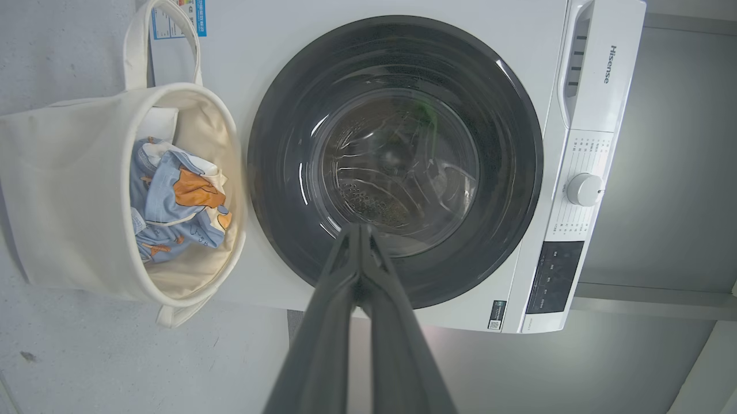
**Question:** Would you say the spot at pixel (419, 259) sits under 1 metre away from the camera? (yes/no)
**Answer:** Yes

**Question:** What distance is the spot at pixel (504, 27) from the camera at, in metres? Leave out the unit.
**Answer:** 0.421

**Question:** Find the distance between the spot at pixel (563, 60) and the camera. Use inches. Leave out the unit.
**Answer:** 17.1

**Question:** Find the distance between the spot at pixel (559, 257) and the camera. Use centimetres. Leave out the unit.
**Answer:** 52.0

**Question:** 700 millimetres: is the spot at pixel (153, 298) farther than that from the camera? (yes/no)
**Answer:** No

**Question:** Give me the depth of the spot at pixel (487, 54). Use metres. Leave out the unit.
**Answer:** 0.414

